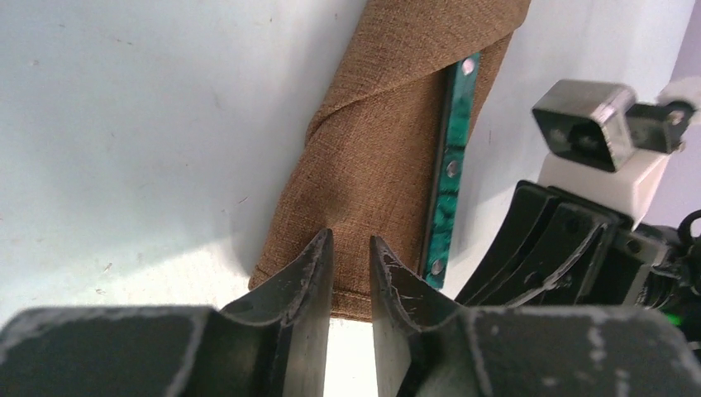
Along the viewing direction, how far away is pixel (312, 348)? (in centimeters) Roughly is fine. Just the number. 8
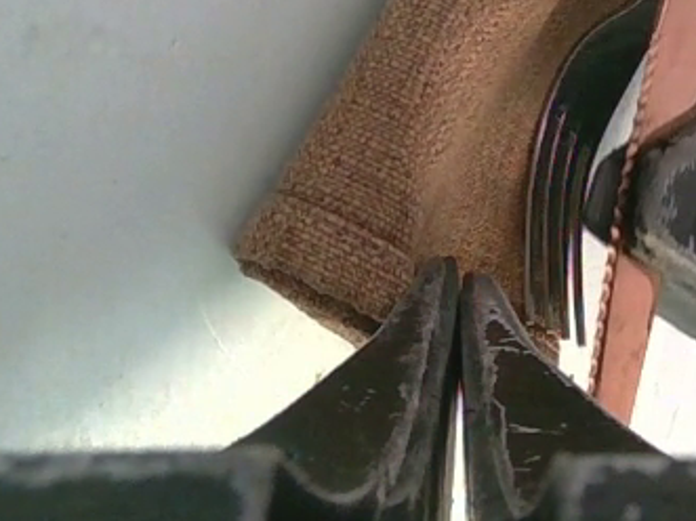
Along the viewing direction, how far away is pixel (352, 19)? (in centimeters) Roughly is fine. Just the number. 13
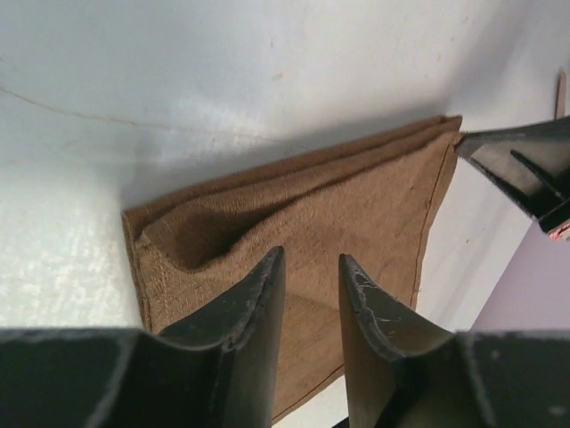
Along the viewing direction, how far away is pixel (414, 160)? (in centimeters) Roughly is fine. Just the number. 25
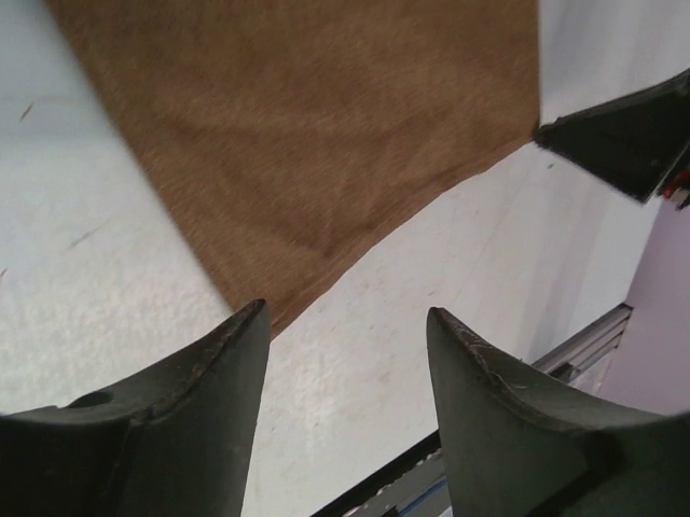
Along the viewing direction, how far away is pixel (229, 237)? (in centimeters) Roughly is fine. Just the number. 21
